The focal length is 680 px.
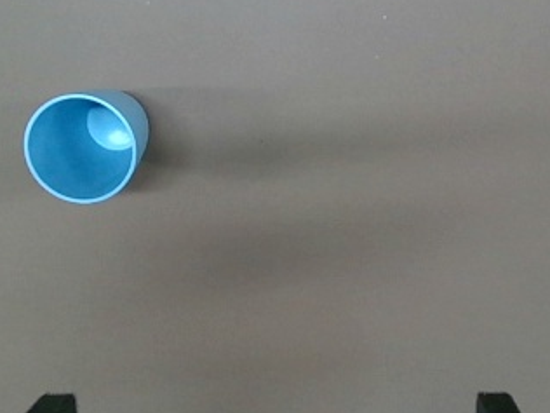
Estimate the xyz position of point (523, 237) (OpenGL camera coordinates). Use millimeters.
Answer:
(230, -29, -613)

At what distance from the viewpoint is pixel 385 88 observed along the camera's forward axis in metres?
0.573

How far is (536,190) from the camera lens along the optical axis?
23.60 inches

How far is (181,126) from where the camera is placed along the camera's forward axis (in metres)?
0.586

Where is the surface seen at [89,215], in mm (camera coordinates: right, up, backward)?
(-163, -7, -611)

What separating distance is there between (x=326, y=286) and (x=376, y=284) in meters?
0.047

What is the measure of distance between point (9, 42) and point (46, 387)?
32.0cm

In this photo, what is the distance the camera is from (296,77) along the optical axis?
0.571 m

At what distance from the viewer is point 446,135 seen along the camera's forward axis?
1.917 feet

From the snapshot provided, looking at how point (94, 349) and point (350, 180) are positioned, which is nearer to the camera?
point (350, 180)

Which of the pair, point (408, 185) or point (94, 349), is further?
point (94, 349)

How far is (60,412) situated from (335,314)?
1.654 ft

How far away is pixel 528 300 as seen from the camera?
0.632 m

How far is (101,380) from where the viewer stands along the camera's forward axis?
66.0cm

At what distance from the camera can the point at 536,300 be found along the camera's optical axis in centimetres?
63.2

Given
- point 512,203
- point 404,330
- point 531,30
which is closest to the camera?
point 531,30

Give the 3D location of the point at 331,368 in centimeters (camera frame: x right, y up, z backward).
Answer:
(5.5, -15.3, -65.5)

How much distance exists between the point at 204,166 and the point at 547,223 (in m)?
0.317

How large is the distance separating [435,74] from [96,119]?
0.293m

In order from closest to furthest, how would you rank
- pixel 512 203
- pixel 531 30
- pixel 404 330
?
pixel 531 30 < pixel 512 203 < pixel 404 330

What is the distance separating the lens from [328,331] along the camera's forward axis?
0.643 meters

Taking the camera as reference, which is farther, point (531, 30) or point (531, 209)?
point (531, 209)

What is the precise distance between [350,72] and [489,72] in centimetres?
12.1
